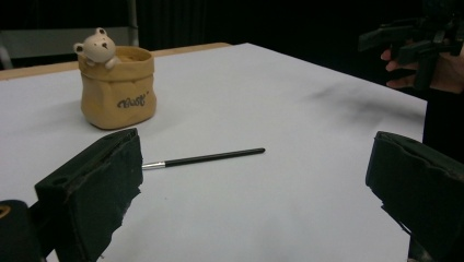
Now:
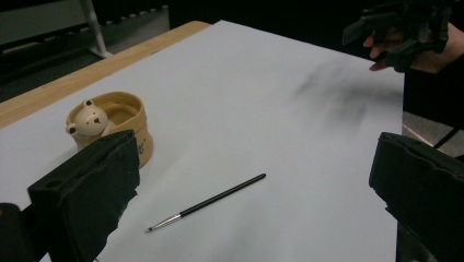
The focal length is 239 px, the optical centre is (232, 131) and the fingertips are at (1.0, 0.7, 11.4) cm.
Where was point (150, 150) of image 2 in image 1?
[152, 107]
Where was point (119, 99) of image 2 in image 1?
[133, 54]
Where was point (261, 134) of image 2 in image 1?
[266, 120]
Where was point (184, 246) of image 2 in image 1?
[160, 190]
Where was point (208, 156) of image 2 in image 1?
[208, 126]
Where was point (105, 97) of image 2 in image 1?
[121, 50]
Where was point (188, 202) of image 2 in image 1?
[176, 156]
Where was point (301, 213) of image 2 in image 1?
[297, 189]
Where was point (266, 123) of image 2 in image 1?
[273, 113]
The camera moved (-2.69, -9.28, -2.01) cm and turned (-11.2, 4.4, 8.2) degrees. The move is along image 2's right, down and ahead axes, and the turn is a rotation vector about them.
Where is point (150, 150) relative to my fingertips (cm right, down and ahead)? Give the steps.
Same point in image 1: (152, 107)
Lens distortion: small
With the camera's turn undone = (152, 107) rotated by (11.2, -4.4, -8.2) degrees = (121, 71)
Shift in y = 71 - 150 = -79 px
Pixels from centre = 71 - 131 = -60 px
Depth = (focal length * move down - pixels from centre * move ahead) / shift = (239 * (-9.28) - (-60) * (-2.01)) / (-79) = (-2217.92 - 120.6) / (-79) = -2338.52 / (-79) = 29.6 cm
Right of the camera = (x - centre x) * depth / focal length = (150 - 232) * 29.6 / 239 = -10.2 cm
Down from the camera = (y - centre y) * depth / focal length = (150 - 131) * 29.6 / 239 = 2.4 cm
From the fingertips = (right, down, depth) - fingertips = (-10.2, 2.4, 29.6) - (1.0, 0.7, 11.4) = (-11.2, 1.7, 18.2) cm
Between the fingers? no
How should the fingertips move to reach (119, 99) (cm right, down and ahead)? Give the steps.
Same point in image 1: (133, 54)
Lens distortion: small
With the camera's turn undone = (133, 54) rotated by (11.2, -4.4, -8.2) degrees = (86, 13)
Shift in y = 13 - 99 = -86 px
Pixels from centre = 13 - 131 = -118 px
Depth = (focal length * move down - pixels from centre * move ahead) / shift = (239 * (-9.28) - (-118) * (-2.01)) / (-86) = (-2217.92 - 237.18) / (-86) = -2455.1 / (-86) = 28.5 cm
Right of the camera = (x - centre x) * depth / focal length = (119 - 232) * 28.5 / 239 = -13.5 cm
Down from the camera = (y - centre y) * depth / focal length = (99 - 131) * 28.5 / 239 = -3.8 cm
From the fingertips = (right, down, depth) - fingertips = (-13.5, -3.8, 28.5) - (1.0, 0.7, 11.4) = (-14.5, -4.5, 17.1) cm
Between the fingers? no
